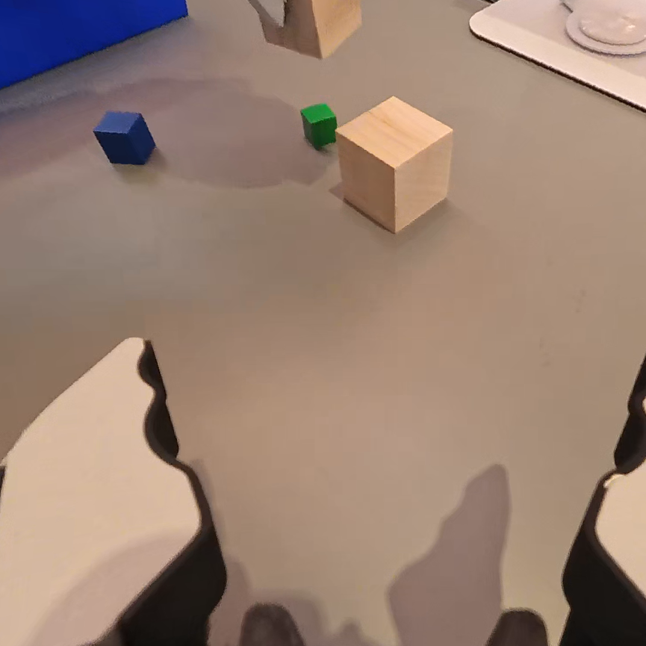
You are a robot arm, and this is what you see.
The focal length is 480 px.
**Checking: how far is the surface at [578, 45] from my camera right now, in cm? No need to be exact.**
The camera is 42 cm from the surface at [578, 45].

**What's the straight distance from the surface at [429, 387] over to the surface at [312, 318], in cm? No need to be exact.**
About 8 cm.

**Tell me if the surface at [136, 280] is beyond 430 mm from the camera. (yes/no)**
No

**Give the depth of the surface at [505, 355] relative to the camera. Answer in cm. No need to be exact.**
I'd say 25 cm.

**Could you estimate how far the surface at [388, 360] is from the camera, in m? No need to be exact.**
About 0.26 m.

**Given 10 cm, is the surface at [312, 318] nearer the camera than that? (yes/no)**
No

